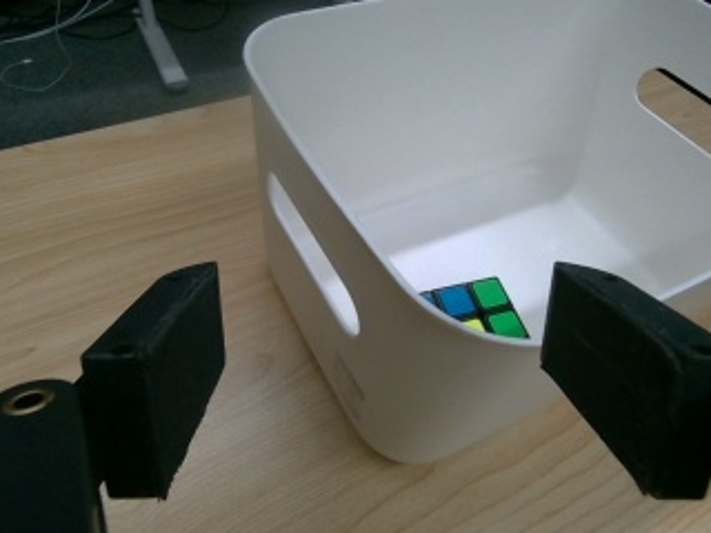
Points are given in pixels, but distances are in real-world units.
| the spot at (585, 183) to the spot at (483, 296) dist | 18 cm |
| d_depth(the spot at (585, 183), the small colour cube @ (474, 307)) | 13 cm |
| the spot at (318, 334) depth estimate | 24 cm |
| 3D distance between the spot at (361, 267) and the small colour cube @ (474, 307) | 10 cm |
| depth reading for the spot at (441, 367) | 15 cm |
